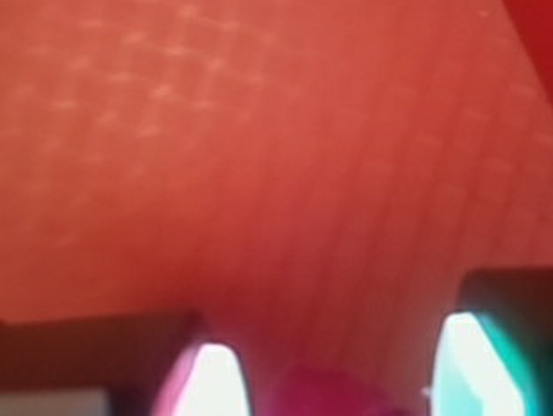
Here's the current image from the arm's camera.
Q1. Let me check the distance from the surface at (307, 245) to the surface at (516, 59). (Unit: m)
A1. 0.060

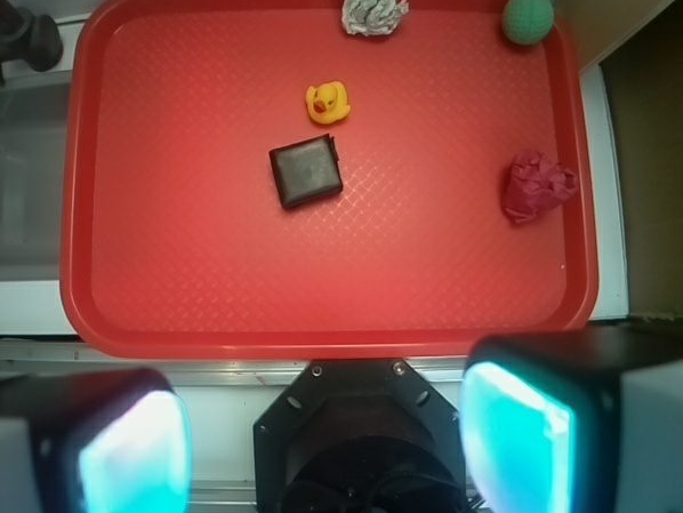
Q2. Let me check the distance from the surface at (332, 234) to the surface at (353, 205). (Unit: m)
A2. 0.028

